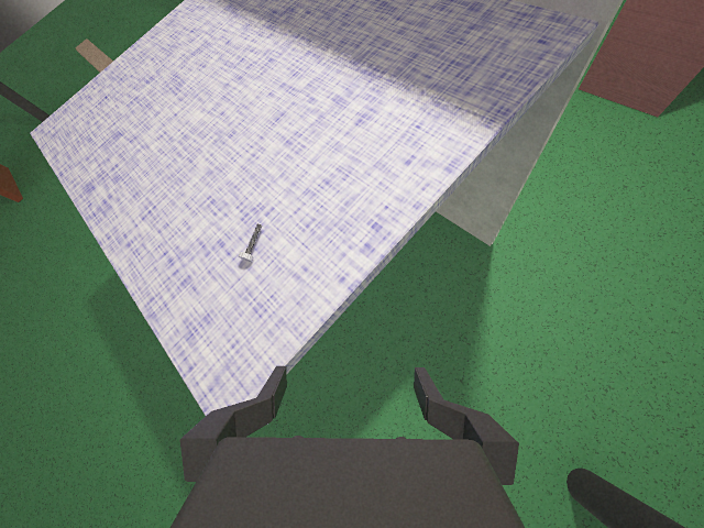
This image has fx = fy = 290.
Does the bolt near (251, 244) appear closer to the camera than point (111, 169) in this picture? Answer yes or no.
=> yes
Okay, point (149, 396) versus point (463, 345): which one's closer to the camera? Answer in a sentence.
=> It looks like point (463, 345) is nearer.
What distance separates the bolt near (251, 244) from point (463, 345)? I need it in cm. Tell me briefly.
=> 85.4 centimetres or so.
